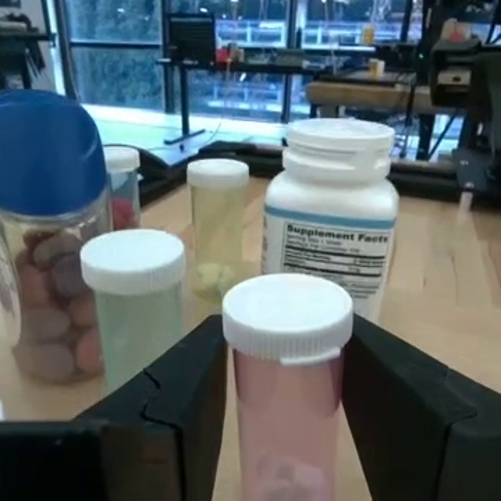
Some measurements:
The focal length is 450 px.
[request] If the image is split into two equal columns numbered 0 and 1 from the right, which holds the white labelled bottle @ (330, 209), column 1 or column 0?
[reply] column 0
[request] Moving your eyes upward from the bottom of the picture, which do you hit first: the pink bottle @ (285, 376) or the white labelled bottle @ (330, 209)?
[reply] the pink bottle
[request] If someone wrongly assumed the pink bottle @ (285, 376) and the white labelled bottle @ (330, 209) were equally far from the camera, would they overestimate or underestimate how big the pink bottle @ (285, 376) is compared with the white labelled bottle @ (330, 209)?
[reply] overestimate
